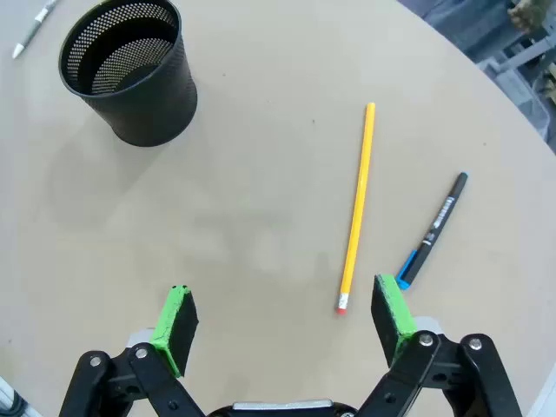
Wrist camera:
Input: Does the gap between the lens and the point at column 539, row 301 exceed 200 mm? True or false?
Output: True.
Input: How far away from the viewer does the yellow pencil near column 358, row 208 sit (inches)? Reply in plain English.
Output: The yellow pencil near column 358, row 208 sits 10.0 in from the camera.
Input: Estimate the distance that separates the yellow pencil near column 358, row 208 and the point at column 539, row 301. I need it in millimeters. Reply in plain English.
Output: The straight-line distance between the yellow pencil near column 358, row 208 and the point at column 539, row 301 is 279 mm.
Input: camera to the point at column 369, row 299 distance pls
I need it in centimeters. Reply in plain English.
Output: In this image, the depth of the point at column 369, row 299 is roughly 25.0 cm.
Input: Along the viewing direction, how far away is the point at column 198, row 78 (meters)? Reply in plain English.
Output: The point at column 198, row 78 has a depth from the camera of 0.247 m.
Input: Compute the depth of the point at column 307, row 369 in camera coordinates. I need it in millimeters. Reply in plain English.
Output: The distance between the lens and the point at column 307, row 369 is 238 mm.
